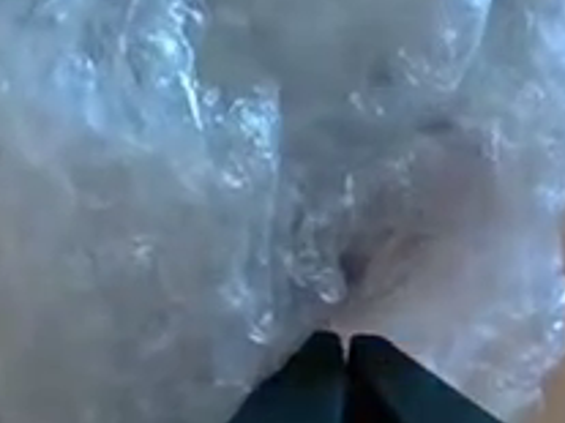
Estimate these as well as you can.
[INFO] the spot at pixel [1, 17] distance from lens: 11.3cm
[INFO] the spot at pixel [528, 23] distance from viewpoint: 11.9cm
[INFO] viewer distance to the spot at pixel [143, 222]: 10.9cm
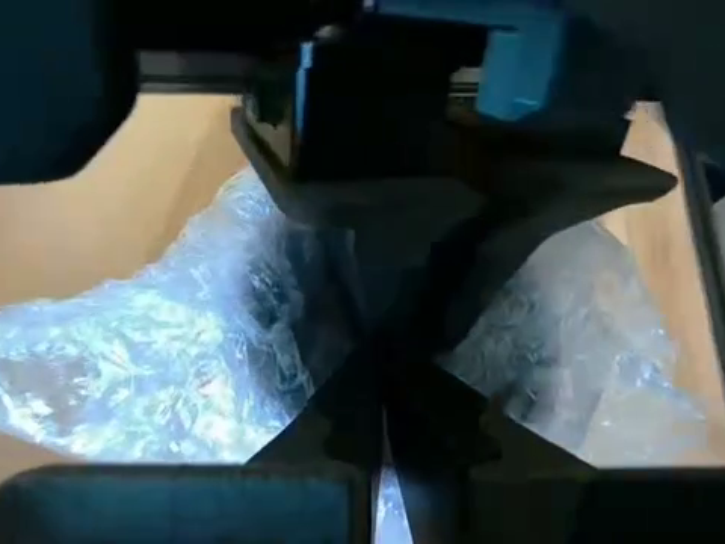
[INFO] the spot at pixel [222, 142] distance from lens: 25.1cm
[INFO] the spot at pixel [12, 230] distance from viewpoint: 20.2cm
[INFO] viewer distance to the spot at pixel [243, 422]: 13.2cm
